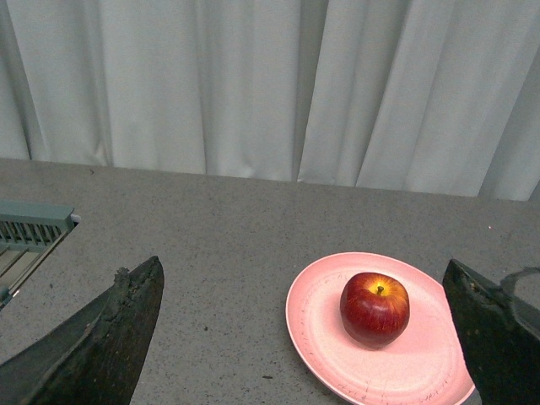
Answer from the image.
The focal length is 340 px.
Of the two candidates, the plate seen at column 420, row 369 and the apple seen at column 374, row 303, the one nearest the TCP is the apple.
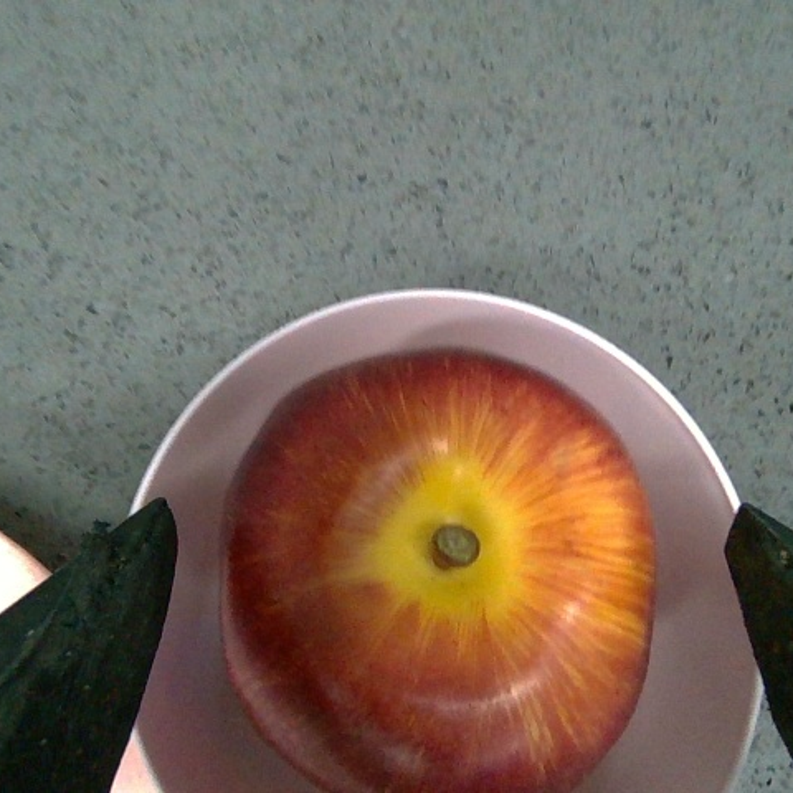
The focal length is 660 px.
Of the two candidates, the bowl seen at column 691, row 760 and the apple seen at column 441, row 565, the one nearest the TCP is the apple.
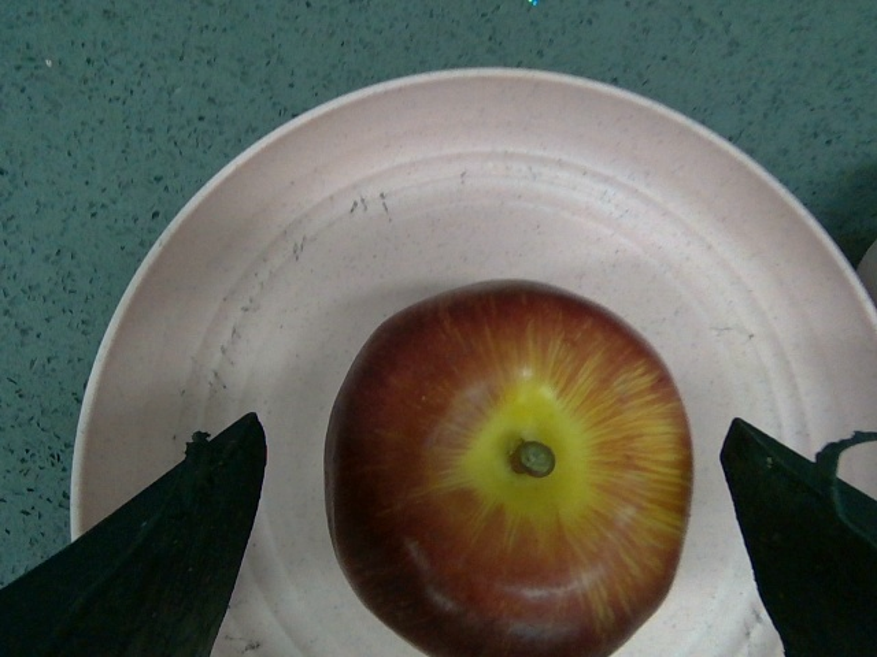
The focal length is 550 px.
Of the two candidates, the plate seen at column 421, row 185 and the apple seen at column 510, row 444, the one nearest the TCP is the apple.
